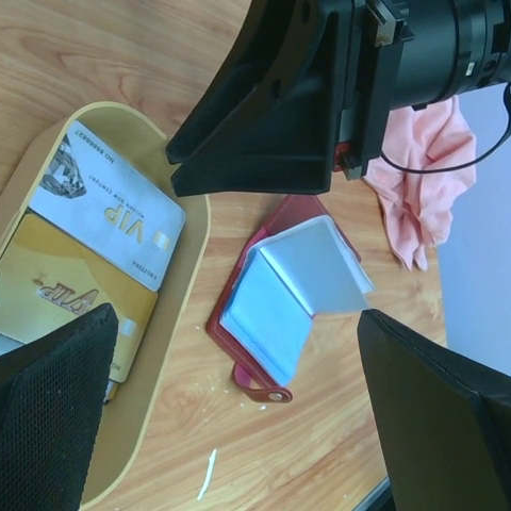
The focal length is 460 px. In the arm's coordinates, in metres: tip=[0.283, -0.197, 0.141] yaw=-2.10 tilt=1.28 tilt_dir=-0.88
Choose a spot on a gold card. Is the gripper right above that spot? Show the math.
Gold card: at (51, 281)
Spot straight below the gripper: (42, 333)
Gap right in the image ≈ -0.010 m
Gap up in the image ≈ 0.022 m
Image right, in the arm's axes = (cos(yaw), sin(yaw)) = (cos(-2.10), sin(-2.10)) = (-0.505, -0.863)
Image up, in the arm's axes = (-sin(yaw), cos(yaw)) = (0.863, -0.505)
Move = gap right × image right + gap up × image up = -0.010 × (-0.505, -0.863) + 0.022 × (0.863, -0.505) = (0.024, -0.002) m
Target = tip + move = (0.283, -0.197) + (0.024, -0.002) = (0.307, -0.199) m
Distance to move = √(0.024² + (-0.002)²) = 0.024 m
Lined up (within 0.02 m)? 0.024 ≥ 0.02, so no
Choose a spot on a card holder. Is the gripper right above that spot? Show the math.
Card holder: at (299, 208)
Spot straight below the gripper: (42, 333)
Gap right in the image ≈ 0.197 m
Gap up in the image ≈ 0.119 m
Image right, in the arm's axes = (cos(yaw), sin(yaw)) = (cos(-2.10), sin(-2.10)) = (-0.505, -0.863)
Image up, in the arm's axes = (-sin(yaw), cos(yaw)) = (0.863, -0.505)
Move = gap right × image right + gap up × image up = 0.197 × (-0.505, -0.863) + 0.119 × (0.863, -0.505) = (0.003, -0.230) m
Target = tip + move = (0.283, -0.197) + (0.003, -0.230) = (0.286, -0.427) m
Distance to move = √(0.003² + (-0.230)²) = 0.230 m
Lined up (within 0.02 m)? 0.230 ≥ 0.02, so no
